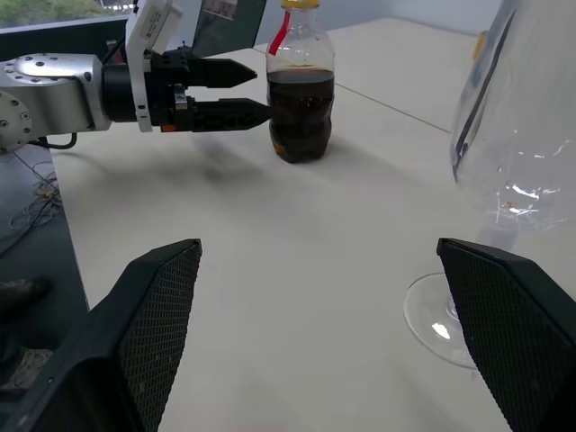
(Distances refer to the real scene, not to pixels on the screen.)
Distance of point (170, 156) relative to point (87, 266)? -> 16.3 centimetres
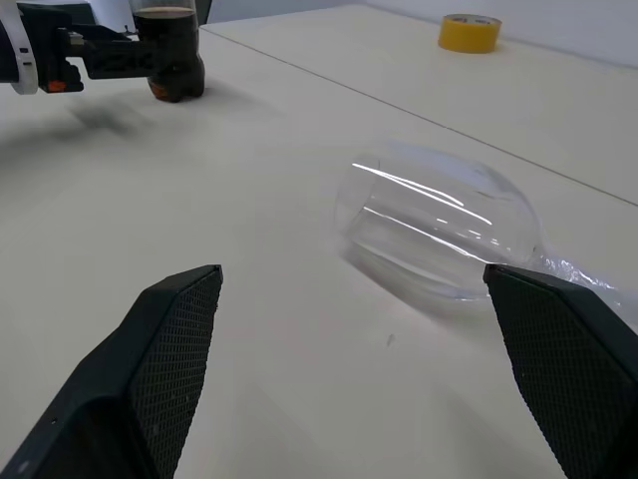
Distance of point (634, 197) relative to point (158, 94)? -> 42.0 centimetres
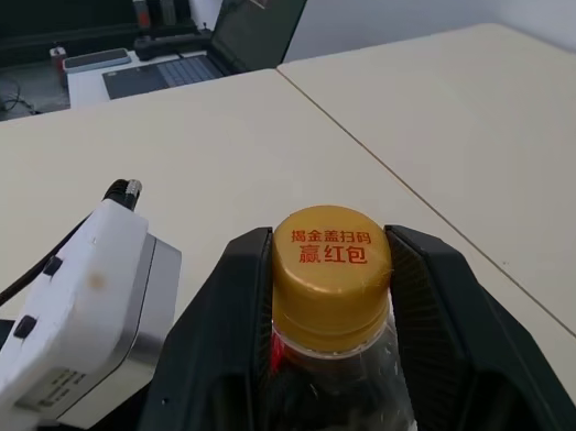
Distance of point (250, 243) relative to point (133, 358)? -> 3.8 centimetres
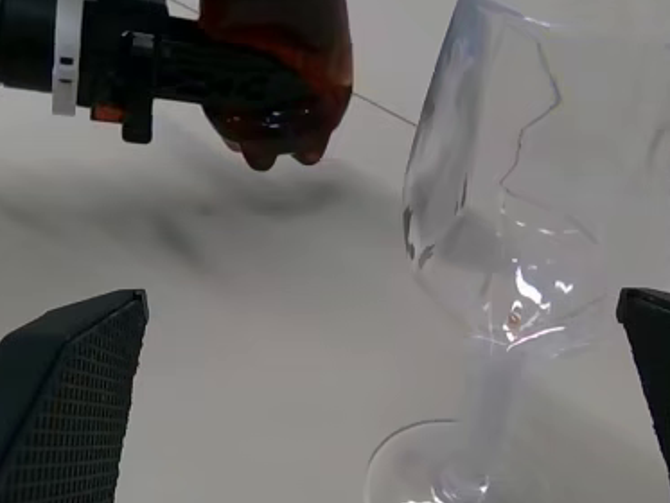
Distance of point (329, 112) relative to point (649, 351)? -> 27.2 centimetres
